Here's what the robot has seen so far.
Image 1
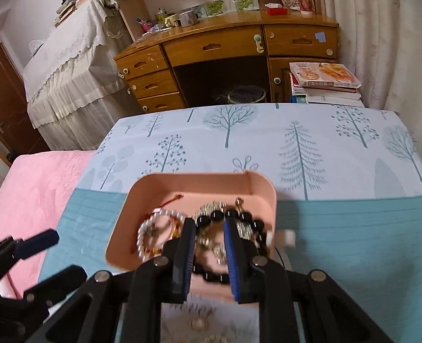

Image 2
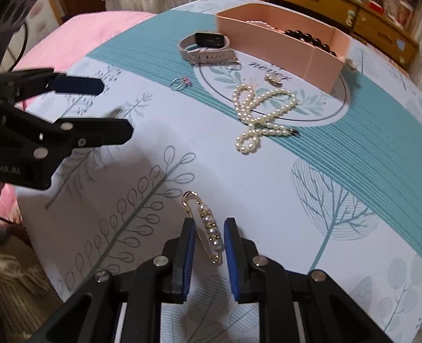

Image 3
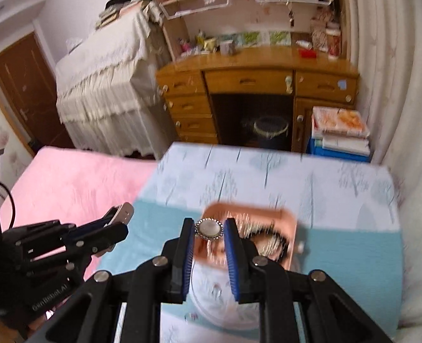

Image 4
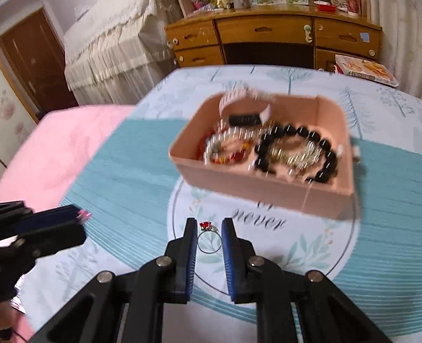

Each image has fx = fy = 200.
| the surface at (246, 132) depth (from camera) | 23.3 cm |
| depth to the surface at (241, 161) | 22.3 cm |
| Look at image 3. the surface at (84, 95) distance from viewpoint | 135.4 cm |
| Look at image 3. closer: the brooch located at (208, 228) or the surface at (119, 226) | the brooch located at (208, 228) |
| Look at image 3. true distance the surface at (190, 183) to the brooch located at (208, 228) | 37.3 cm |
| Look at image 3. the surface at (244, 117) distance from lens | 140.0 cm |
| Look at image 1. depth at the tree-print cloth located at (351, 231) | 17.2 cm |
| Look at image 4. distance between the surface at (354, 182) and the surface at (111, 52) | 157.6 cm |
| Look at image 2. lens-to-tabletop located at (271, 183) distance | 14.2 cm |
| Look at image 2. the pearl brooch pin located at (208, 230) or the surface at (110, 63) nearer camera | the pearl brooch pin located at (208, 230) |
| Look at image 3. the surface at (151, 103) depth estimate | 127.3 cm |
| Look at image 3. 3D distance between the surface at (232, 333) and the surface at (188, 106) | 121.6 cm |
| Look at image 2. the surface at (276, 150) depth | 15.4 cm |
